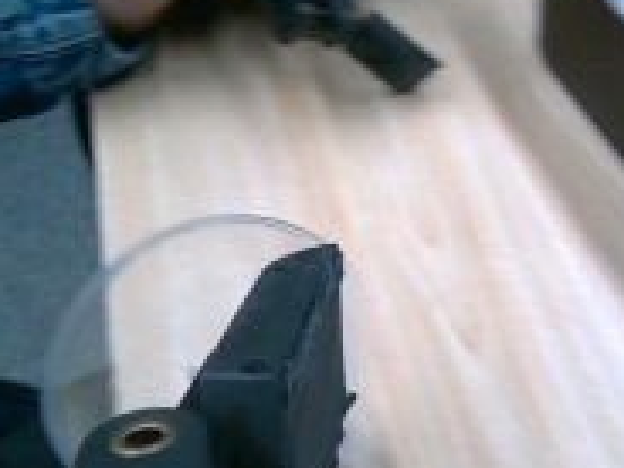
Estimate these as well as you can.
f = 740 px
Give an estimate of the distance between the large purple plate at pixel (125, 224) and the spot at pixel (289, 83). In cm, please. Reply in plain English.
I don't see any large purple plate in this image.
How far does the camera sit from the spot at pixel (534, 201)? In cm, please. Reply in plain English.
Its depth is about 28.3 centimetres.
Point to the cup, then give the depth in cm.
(150, 300), 19.1 centimetres
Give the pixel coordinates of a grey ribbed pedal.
I don't see the grey ribbed pedal anywhere in the frame.
